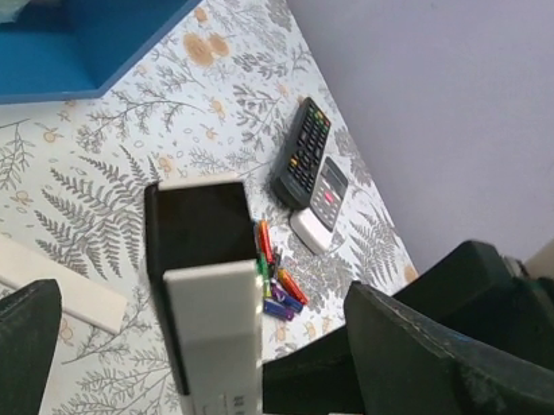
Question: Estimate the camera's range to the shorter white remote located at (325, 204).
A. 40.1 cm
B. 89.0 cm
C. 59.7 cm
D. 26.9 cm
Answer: C

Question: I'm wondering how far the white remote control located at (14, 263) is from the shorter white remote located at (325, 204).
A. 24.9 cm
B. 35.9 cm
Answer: B

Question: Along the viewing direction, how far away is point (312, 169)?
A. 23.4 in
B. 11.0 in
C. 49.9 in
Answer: A

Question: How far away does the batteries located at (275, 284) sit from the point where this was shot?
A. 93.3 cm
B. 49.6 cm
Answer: B

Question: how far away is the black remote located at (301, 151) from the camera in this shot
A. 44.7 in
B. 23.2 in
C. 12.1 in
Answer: B

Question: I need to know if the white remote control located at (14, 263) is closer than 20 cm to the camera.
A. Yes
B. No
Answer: B

